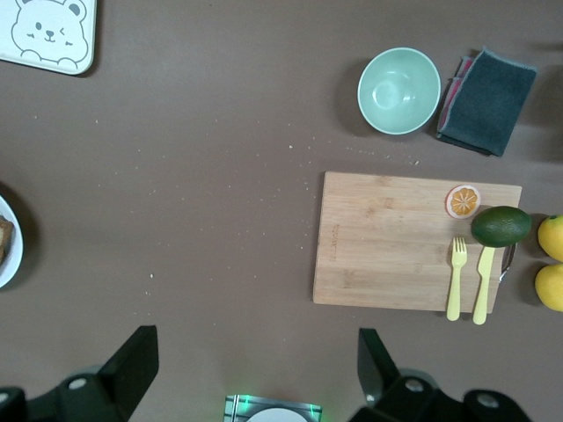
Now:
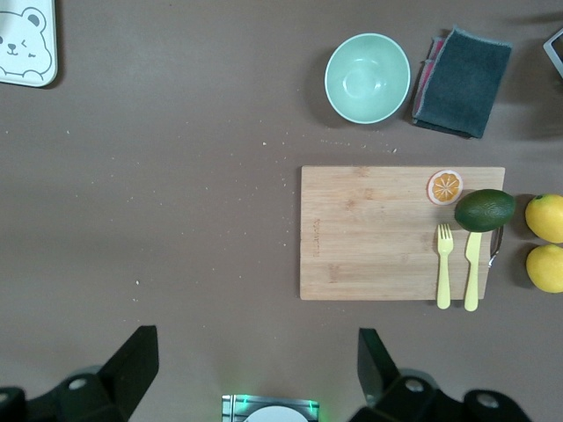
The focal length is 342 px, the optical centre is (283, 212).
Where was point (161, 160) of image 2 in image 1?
[187, 155]
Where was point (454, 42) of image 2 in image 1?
[482, 62]
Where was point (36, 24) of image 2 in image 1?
[76, 13]
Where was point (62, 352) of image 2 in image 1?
[68, 341]
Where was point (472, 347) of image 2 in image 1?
[477, 361]
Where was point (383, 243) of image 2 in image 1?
[399, 252]
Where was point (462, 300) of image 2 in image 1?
[471, 313]
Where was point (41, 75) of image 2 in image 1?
[76, 63]
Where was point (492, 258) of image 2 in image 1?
[502, 273]
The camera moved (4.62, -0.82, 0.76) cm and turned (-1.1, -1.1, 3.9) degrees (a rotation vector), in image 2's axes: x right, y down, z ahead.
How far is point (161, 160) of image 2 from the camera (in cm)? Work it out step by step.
Match in image 1: (187, 155)
Lens distortion: small
With the camera's turn undone = (187, 155) rotated by (1.1, 1.1, -3.9) degrees = (190, 155)
Disparity in x = 190 - 161 = 29 px
Pixels from centre = 190 - 283 = -93 px
Depth = (focal length · move right - pixels from centre · move ahead) / disparity = (342 · 4.62 - (-93) · 0.76) / 29 = (1580.04 - (-70.68)) / 29 = 1650.72 / 29 = 56.9 cm
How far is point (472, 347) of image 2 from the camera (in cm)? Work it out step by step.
Match in image 1: (477, 361)
Lens distortion: small
With the camera's turn undone = (477, 361) rotated by (1.1, 1.1, -3.9) degrees = (494, 341)
Disparity in x = 494 - 472 = 22 px
Pixels from centre = 494 - 283 = 211 px
Depth = (focal length · move right - pixels from centre · move ahead) / disparity = (342 · 4.62 - 211 · 0.76) / 22 = (1580.04 - 160.36) / 22 = 1419.68 / 22 = 64.5 cm
